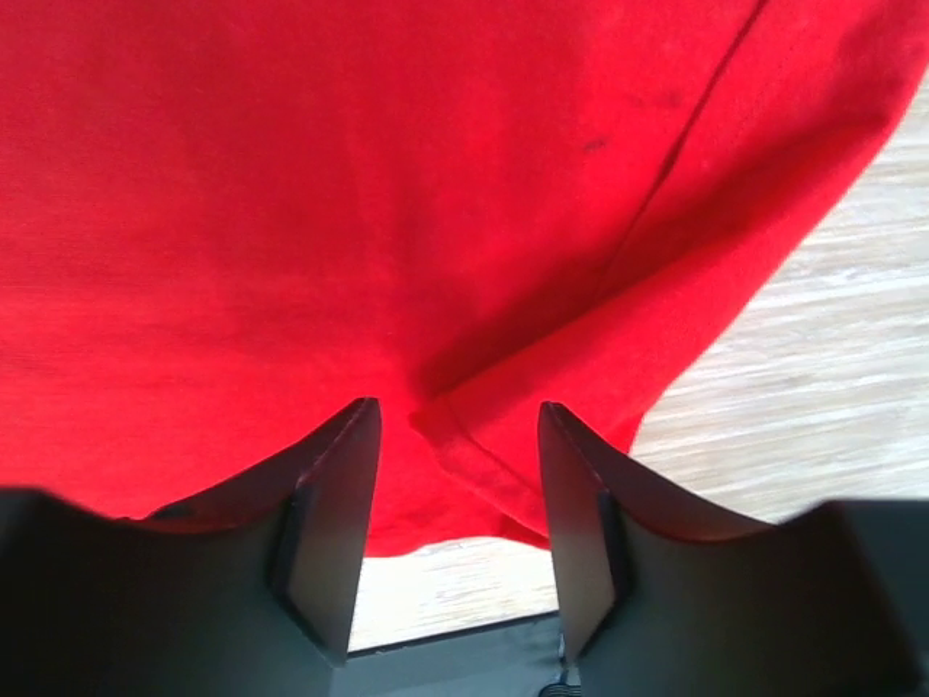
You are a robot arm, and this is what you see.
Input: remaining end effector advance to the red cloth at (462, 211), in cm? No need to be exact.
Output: 5 cm more.
